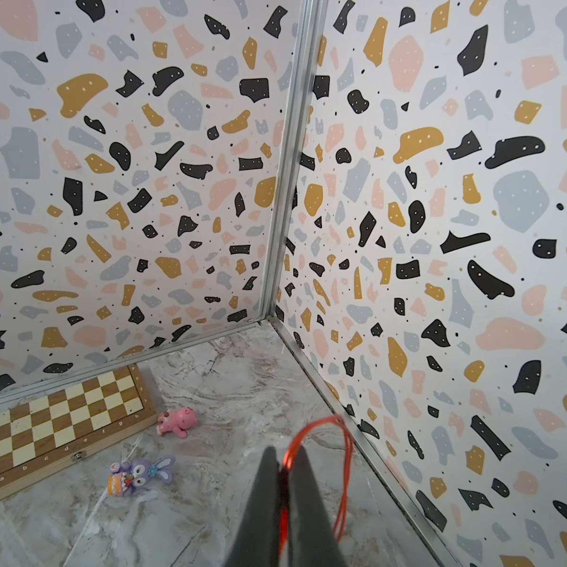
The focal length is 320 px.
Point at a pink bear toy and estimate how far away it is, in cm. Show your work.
Position in the image: (176, 422)
Opposite edges: (158, 420), (196, 424)
Apparent size = sqrt((196 - 158)**2 + (424 - 420)**2) = 38 px
Actual size ~ 6.5 cm
Depth = focal length * actual size / apparent size = 320 * 6.5 / 38 = 54.7 cm
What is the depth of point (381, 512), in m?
0.515
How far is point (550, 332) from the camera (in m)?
0.351
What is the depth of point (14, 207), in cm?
48.8
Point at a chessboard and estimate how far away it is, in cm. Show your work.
Position in the image: (41, 435)
Opposite edges: (38, 397), (70, 464)
Apparent size = sqrt((70 - 38)**2 + (464 - 397)**2) = 74 px
Actual size ~ 12.6 cm
Depth = focal length * actual size / apparent size = 320 * 12.6 / 74 = 54.5 cm
